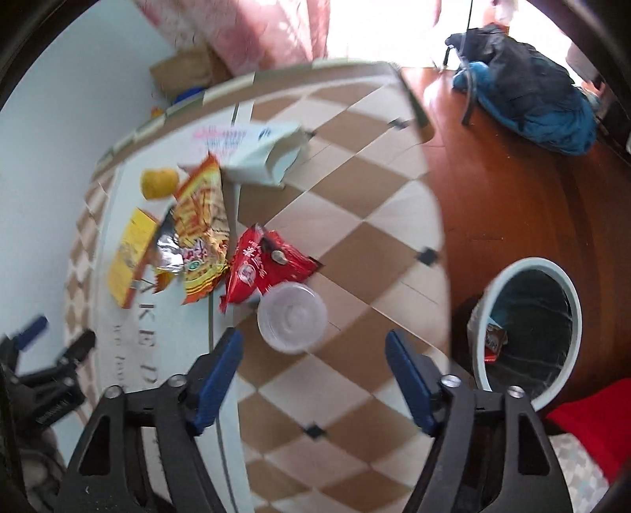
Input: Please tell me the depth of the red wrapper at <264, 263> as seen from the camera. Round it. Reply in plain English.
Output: The estimated depth of the red wrapper at <264, 263> from the camera is 15 cm.
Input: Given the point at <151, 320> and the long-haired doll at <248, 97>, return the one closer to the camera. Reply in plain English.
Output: I don't see any long-haired doll in this image.
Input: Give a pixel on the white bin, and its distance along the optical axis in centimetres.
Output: <484, 316>, 27 cm
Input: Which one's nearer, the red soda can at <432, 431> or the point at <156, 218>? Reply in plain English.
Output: I can't answer that: there isn't a red soda can in the photo.
